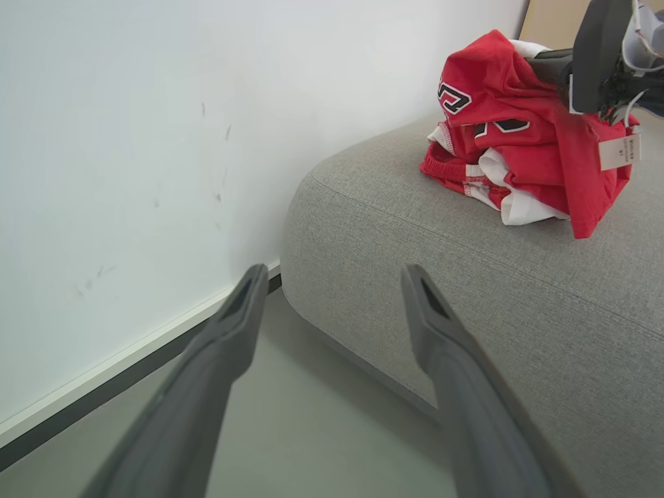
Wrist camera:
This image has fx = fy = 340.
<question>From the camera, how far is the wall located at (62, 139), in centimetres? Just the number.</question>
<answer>32.7</answer>
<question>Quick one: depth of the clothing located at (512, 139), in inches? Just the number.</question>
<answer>12.6</answer>
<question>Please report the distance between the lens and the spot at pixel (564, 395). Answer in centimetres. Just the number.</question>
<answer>30.4</answer>
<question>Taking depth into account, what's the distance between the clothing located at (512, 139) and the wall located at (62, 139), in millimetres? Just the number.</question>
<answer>440</answer>
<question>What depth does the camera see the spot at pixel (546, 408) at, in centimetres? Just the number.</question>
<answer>31.7</answer>
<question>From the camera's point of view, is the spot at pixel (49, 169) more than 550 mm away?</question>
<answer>no</answer>
